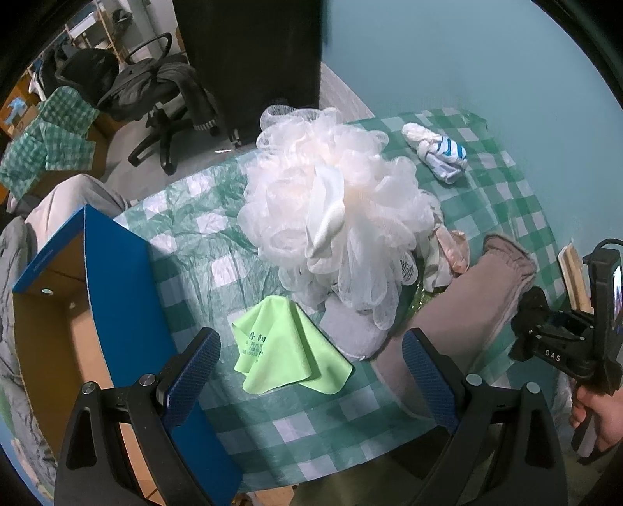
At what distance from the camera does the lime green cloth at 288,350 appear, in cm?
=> 20.2 cm, roughly.
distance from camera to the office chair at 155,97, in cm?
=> Its depth is about 66.1 cm.
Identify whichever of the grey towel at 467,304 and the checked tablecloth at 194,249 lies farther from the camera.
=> The checked tablecloth, it's more distant.
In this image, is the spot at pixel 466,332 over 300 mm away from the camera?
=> no
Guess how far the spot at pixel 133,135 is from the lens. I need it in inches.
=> The depth is 47.0 in.
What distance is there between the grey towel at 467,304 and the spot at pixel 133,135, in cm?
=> Around 198.6 cm, point to point.
